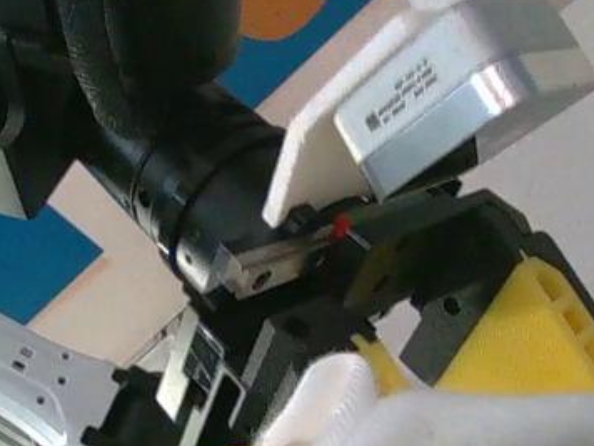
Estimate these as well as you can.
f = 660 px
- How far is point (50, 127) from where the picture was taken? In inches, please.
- ~8.5in
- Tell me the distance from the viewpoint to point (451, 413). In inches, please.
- ~2.8in
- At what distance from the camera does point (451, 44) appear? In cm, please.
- ~13.2cm
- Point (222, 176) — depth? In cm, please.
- ~19.1cm
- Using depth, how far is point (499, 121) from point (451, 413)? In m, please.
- ~0.079m
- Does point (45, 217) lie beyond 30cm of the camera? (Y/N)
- Y
